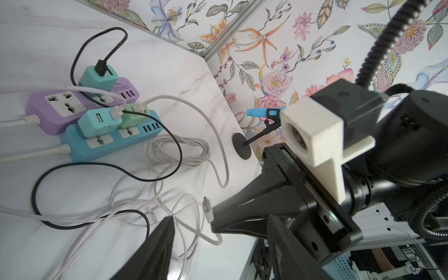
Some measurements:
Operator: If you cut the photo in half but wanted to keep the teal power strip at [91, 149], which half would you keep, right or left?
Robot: Left.
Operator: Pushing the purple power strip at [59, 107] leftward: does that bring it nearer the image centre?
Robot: No.
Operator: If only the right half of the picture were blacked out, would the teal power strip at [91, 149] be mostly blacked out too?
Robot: No.
